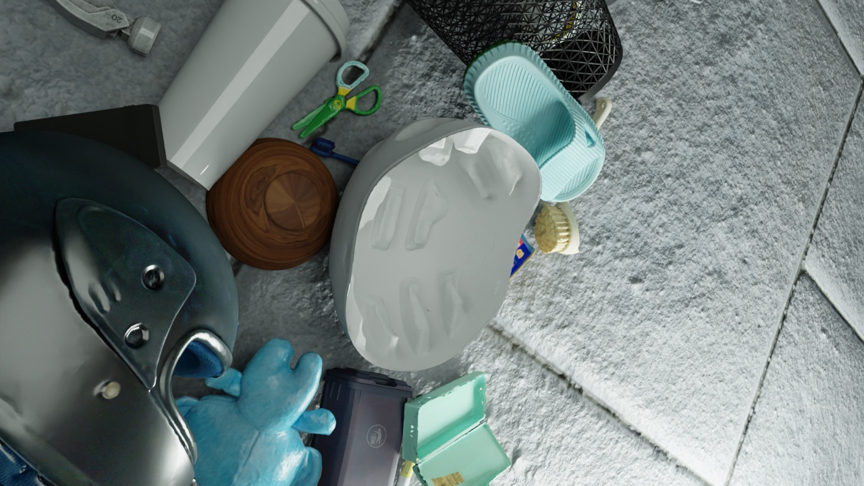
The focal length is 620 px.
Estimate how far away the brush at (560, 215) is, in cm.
91.5
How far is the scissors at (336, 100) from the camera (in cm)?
72.3
